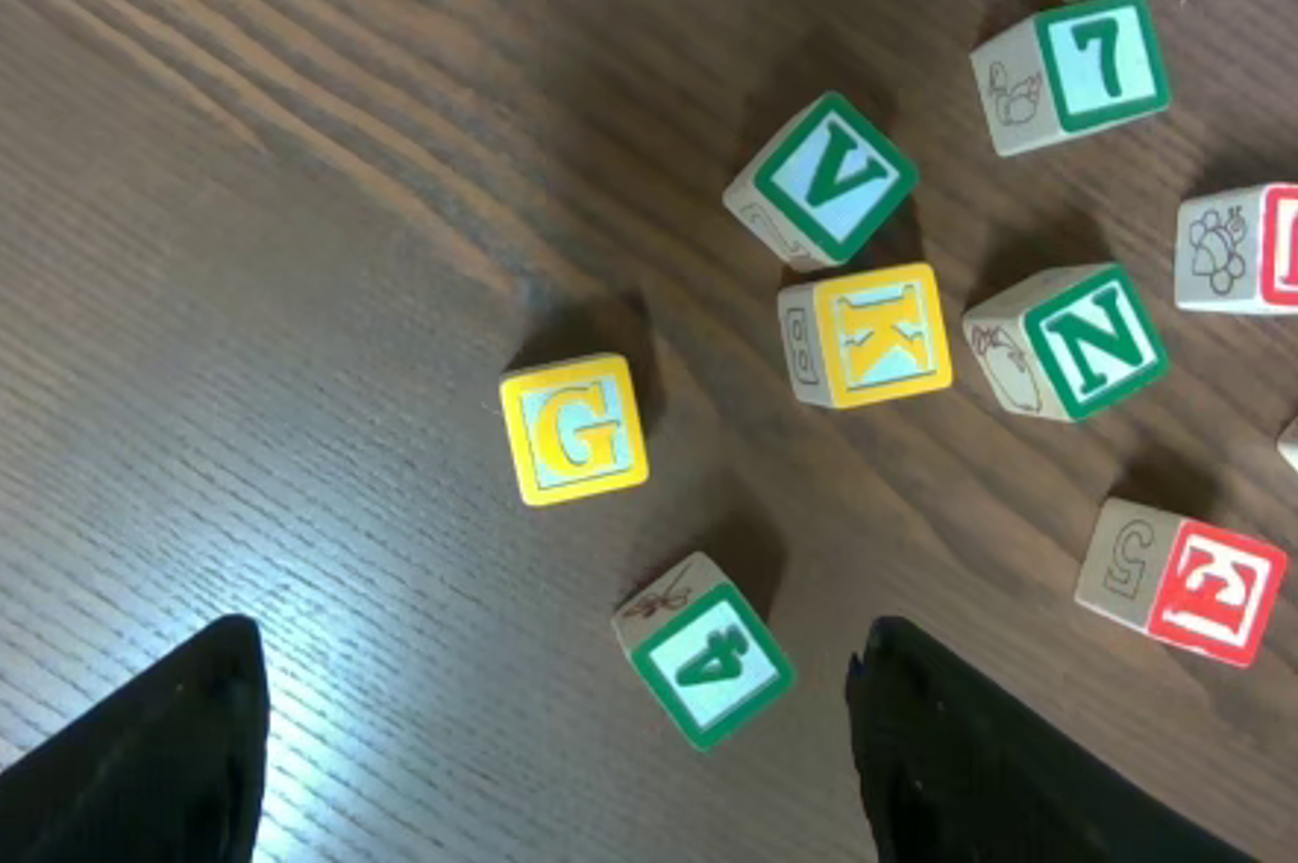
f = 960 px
**Question:** Determine whether the yellow-framed cube at (568, 403) is wider than 0.06 m. Yes or no?
**Answer:** No

**Question:** What's the range from the camera to the yellow-framed cube at (568, 403)? (Unit: meters)
**Answer:** Approximately 0.22 m

